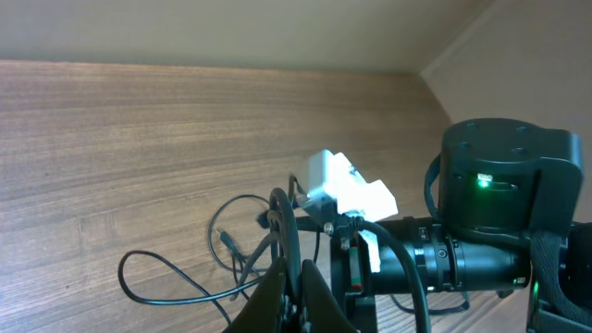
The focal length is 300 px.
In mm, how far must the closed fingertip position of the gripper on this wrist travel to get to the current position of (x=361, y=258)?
126

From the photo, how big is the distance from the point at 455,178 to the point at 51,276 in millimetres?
445

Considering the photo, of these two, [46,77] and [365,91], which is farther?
[365,91]

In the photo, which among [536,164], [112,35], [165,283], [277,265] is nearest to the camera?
[277,265]

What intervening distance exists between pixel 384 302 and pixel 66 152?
55.9 centimetres

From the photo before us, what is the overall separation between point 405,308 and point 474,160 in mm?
431

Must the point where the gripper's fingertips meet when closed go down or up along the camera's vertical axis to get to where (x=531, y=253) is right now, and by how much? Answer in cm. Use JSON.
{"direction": "down", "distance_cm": 2.0}

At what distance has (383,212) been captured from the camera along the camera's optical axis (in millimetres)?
197

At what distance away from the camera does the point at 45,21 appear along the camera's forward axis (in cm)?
44.8

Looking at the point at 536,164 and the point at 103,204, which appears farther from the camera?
the point at 103,204

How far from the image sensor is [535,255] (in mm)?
180

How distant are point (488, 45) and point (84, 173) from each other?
1001 mm

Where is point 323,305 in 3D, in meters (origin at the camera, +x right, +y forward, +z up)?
(0.006, 0.064, -0.030)

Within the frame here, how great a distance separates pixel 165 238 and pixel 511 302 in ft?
2.356

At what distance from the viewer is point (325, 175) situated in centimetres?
18.3

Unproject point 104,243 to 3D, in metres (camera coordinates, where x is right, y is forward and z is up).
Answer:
(-0.254, 0.395, -0.101)

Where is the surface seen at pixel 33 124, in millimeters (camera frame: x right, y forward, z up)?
(-381, 430, 62)

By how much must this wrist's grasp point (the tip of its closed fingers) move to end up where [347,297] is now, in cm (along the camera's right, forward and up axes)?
(3.4, 9.9, -5.1)

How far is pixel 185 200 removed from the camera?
1.535 feet

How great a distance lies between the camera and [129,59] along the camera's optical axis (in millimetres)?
557

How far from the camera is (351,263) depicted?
0.672ft

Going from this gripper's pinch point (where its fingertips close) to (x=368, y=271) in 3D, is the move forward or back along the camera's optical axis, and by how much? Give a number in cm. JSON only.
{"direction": "forward", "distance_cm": 10.5}

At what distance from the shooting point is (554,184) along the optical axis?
0.527 ft

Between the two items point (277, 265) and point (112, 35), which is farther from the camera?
point (112, 35)

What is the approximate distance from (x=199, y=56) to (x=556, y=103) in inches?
33.41

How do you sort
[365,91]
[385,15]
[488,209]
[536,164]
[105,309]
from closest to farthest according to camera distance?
[536,164]
[488,209]
[105,309]
[385,15]
[365,91]

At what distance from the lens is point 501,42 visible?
80.8 cm
